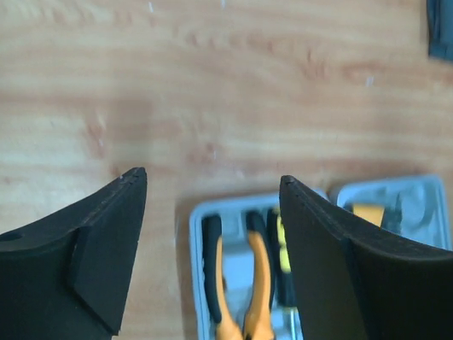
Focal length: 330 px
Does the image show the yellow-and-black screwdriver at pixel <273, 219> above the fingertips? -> no
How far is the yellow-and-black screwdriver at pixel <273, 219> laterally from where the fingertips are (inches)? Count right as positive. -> 1.9
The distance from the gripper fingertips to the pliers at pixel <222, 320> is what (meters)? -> 0.154
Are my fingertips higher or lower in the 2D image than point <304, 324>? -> higher
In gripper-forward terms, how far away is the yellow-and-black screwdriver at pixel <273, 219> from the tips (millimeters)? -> 42
